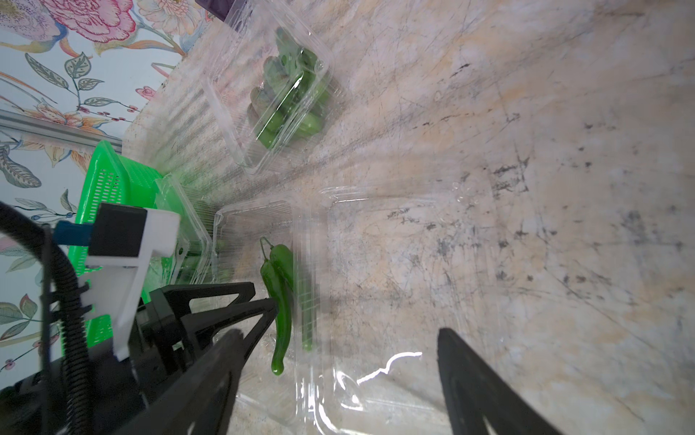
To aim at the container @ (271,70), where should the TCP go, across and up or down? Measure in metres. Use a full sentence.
You point straight at the container @ (271,70) after moving 0.080 metres to the left and 0.095 metres up.

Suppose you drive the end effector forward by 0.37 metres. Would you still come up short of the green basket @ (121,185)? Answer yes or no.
No.

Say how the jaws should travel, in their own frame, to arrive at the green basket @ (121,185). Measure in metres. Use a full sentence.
In the end effector's own frame, reaching the green basket @ (121,185) takes a move of 0.322 metres to the left, 0.043 metres down and 0.268 metres forward.

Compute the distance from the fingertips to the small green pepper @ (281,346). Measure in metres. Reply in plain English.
Distance from the fingertips to the small green pepper @ (281,346): 0.160 metres.

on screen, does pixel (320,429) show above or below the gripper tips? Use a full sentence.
In the image, pixel (320,429) is below the gripper tips.

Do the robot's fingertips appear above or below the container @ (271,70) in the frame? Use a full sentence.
The robot's fingertips appear below the container @ (271,70) in the frame.

